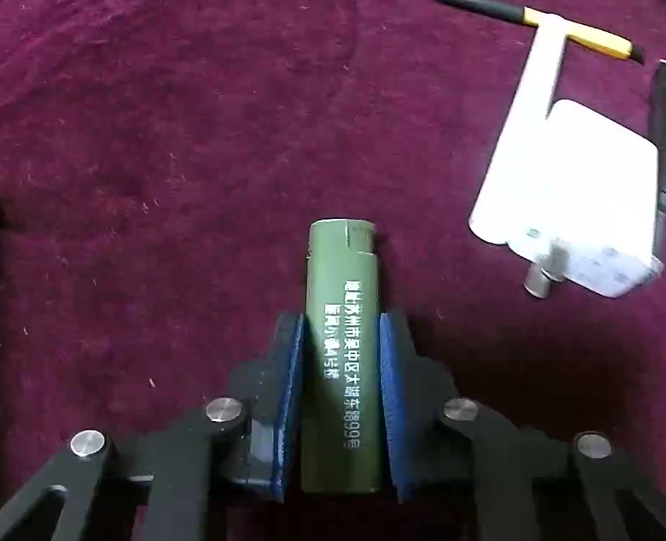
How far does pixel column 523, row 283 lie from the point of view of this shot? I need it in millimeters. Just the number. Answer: 138
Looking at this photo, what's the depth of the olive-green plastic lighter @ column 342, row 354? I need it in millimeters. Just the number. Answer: 113
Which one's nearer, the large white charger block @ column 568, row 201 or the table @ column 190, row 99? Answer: large white charger block
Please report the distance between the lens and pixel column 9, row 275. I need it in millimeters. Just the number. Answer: 134
